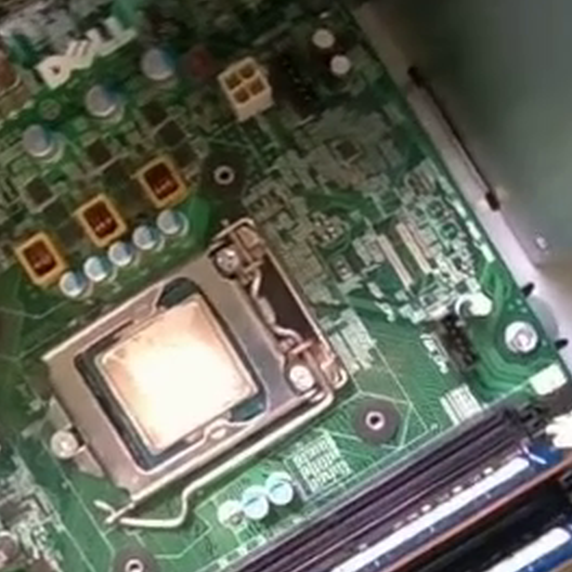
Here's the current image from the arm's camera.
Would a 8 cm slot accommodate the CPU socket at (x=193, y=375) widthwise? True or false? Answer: True.
